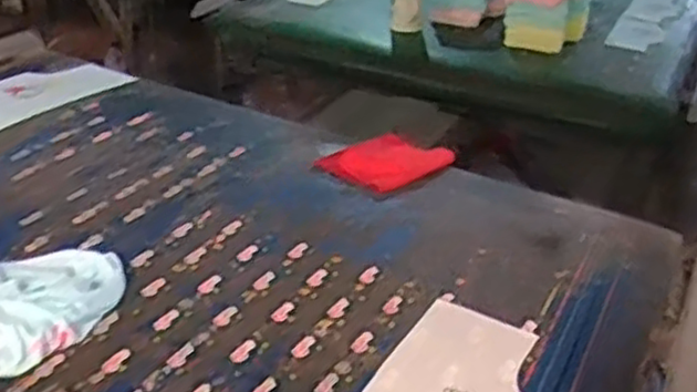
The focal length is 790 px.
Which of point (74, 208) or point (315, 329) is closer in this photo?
point (315, 329)

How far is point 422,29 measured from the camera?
78.53 inches

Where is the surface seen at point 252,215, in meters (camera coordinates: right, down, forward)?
(-0.130, 0.026, 1.085)

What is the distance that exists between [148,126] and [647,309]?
2.696 feet

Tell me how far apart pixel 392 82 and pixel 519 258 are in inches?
46.94

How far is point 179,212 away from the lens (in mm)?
1082

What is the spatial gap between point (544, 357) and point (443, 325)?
118 mm

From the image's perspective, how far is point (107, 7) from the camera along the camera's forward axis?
263.0 cm

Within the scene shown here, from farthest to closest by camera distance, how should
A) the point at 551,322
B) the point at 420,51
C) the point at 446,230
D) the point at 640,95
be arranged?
the point at 420,51, the point at 640,95, the point at 446,230, the point at 551,322

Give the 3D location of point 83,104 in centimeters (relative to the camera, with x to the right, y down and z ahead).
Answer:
(-46.1, -16.0, 138.7)

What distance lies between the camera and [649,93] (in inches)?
69.04

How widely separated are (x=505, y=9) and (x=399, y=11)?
10.57 inches

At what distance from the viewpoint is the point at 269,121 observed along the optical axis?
1.401m

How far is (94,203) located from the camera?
42.91 inches

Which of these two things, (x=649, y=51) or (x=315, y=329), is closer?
(x=315, y=329)

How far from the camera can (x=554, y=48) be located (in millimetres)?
1947

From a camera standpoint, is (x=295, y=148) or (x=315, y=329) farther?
(x=295, y=148)

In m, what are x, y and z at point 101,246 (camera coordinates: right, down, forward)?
(-0.306, 0.062, 0.993)

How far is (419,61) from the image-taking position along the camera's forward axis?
6.566 ft

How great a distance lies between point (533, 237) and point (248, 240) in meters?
0.380

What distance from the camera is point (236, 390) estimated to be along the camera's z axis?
0.788 metres

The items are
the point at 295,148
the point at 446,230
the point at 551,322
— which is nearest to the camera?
the point at 551,322

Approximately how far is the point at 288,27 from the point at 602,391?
1.489 m
